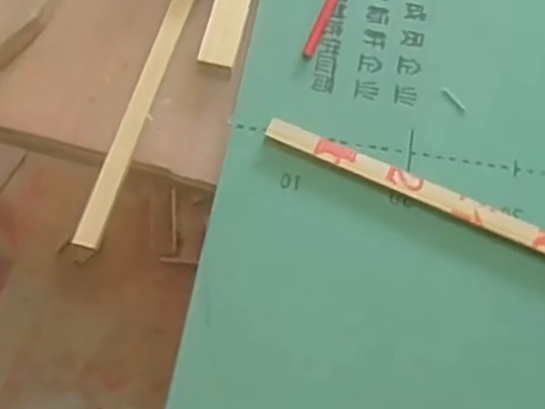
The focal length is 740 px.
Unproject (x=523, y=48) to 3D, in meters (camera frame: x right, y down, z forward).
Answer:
(0.254, -0.158, 0.728)

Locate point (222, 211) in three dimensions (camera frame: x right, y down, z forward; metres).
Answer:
(-0.045, 0.006, 0.674)

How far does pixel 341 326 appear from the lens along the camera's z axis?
706 millimetres

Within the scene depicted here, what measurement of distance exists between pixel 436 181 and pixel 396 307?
4.94 inches

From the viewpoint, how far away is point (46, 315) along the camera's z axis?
1412 millimetres

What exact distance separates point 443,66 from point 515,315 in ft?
0.83

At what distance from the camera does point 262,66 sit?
0.73 m

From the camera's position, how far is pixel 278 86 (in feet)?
2.35

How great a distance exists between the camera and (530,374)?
655mm

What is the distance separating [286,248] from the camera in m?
0.69

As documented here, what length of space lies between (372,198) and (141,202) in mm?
873

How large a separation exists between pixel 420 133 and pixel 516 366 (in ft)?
0.77

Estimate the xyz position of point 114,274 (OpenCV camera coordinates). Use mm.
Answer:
(-297, 133, 1428)

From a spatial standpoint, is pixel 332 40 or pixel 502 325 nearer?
pixel 502 325

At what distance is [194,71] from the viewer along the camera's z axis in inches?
28.90

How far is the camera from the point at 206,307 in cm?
69.6

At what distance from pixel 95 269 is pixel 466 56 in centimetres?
92.3

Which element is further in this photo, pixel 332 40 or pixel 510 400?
pixel 332 40

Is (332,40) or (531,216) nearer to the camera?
(531,216)

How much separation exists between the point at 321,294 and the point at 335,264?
3.3 centimetres

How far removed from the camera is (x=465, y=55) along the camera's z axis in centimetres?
72.8
